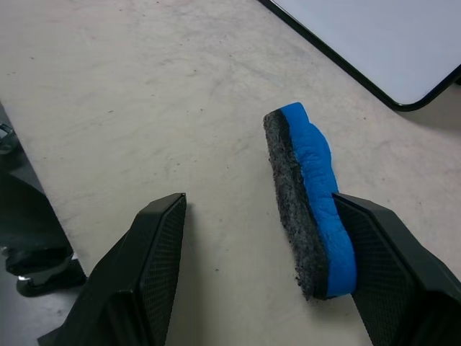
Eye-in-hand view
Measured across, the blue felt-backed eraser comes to 0.019 m.
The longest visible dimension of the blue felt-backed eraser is 0.071 m.
